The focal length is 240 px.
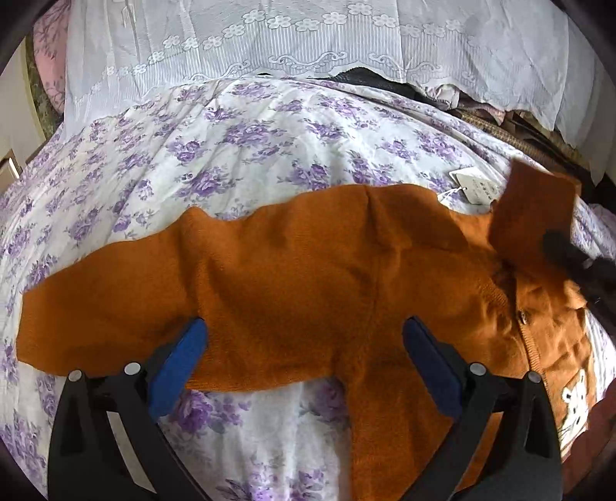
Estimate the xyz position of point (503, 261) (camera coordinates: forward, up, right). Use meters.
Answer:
(0.152, -0.007, 0.172)

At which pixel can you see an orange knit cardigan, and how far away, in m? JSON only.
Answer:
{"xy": [308, 276], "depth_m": 0.130}

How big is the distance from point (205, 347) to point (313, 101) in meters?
0.350

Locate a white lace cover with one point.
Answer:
(308, 42)

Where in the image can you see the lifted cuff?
(534, 216)

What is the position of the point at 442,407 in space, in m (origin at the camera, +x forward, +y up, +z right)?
(0.061, -0.056, 0.050)

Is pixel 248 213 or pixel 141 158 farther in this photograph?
pixel 141 158

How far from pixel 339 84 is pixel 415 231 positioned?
1.147 feet

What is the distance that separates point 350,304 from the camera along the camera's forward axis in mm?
128

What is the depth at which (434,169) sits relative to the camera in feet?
0.844

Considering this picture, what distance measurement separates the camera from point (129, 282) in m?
0.120

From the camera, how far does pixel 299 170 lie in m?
0.202

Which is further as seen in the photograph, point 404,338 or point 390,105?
point 390,105

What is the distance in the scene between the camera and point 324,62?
41.2cm

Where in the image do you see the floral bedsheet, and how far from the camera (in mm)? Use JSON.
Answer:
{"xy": [238, 127], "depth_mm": 258}

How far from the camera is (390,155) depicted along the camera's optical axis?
10.32 inches

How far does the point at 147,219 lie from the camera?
0.160 meters

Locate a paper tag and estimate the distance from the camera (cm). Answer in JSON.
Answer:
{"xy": [477, 188], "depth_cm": 23.6}

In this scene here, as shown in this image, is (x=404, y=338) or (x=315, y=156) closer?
(x=404, y=338)

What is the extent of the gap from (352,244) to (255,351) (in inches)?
3.58

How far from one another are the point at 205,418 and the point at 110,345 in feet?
0.229

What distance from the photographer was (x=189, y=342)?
88 millimetres
